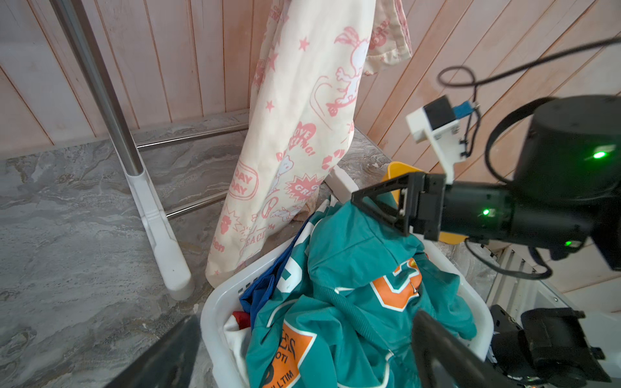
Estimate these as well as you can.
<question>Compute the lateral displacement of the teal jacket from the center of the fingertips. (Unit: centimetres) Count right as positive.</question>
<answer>6</answer>
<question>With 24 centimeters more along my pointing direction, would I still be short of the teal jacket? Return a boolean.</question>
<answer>false</answer>
